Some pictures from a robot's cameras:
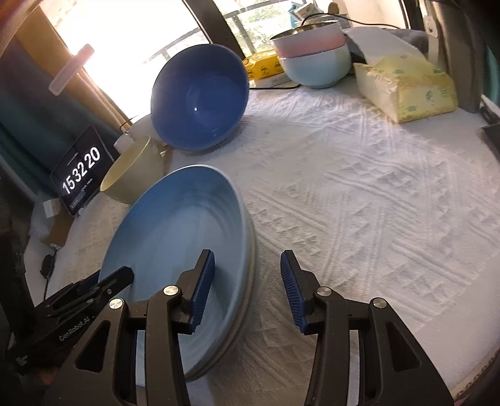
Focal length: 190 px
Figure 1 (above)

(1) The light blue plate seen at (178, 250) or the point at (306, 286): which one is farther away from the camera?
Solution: the light blue plate seen at (178, 250)
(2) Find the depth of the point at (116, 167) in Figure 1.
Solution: approximately 287 millimeters
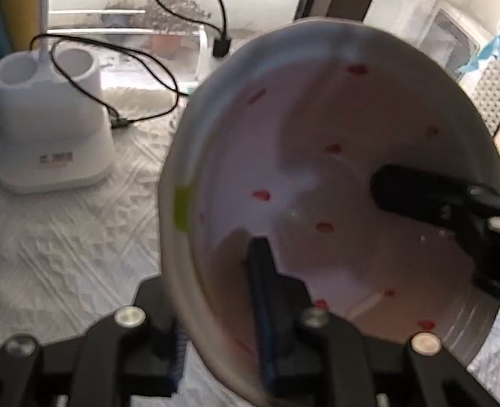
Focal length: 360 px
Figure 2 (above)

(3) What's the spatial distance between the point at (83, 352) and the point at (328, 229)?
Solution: approximately 107 millimeters
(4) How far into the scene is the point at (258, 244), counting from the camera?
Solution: approximately 119 millimeters
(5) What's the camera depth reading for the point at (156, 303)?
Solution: approximately 88 millimeters
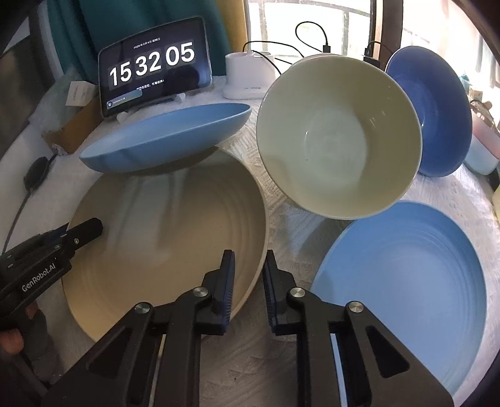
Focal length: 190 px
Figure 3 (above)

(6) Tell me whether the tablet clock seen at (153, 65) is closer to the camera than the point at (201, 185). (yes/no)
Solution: no
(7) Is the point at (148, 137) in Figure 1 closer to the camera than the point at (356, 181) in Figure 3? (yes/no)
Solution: no
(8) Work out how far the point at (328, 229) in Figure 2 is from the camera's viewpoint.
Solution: approximately 148 millimeters
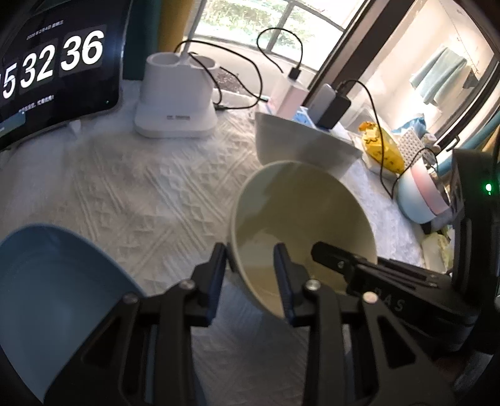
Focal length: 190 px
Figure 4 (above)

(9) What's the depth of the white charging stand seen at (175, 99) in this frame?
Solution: approximately 188 millimeters
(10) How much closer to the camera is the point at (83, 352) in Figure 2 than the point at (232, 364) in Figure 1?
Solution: 29 millimeters
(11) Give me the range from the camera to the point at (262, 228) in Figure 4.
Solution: approximately 161 millimeters
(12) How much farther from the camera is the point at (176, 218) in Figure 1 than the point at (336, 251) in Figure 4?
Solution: 46 millimeters
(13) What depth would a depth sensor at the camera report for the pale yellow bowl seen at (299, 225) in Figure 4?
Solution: approximately 169 millimeters
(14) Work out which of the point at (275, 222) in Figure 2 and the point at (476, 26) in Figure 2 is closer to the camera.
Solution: the point at (275, 222) in Figure 2
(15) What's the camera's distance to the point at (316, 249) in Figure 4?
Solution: approximately 153 millimeters
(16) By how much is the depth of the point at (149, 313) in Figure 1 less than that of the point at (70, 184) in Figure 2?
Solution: 196 millimeters
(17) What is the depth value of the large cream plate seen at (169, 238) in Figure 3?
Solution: approximately 150 millimeters
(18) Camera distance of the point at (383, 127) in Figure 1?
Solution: approximately 153 millimeters
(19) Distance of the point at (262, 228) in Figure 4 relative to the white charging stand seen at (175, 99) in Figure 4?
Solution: approximately 173 millimeters
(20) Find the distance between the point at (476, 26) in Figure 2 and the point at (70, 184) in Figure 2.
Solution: approximately 2374 millimeters
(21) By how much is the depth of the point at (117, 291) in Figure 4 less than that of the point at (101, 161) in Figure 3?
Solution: 36 millimeters
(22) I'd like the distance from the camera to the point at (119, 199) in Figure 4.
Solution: approximately 139 millimeters
